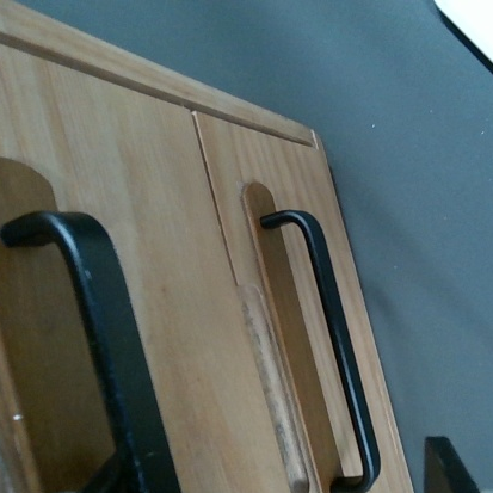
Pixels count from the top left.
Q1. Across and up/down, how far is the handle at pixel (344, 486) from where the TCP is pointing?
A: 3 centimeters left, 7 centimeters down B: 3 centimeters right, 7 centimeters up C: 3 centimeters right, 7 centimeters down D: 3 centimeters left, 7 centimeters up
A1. C

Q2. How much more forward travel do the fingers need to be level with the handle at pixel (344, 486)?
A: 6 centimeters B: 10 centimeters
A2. B

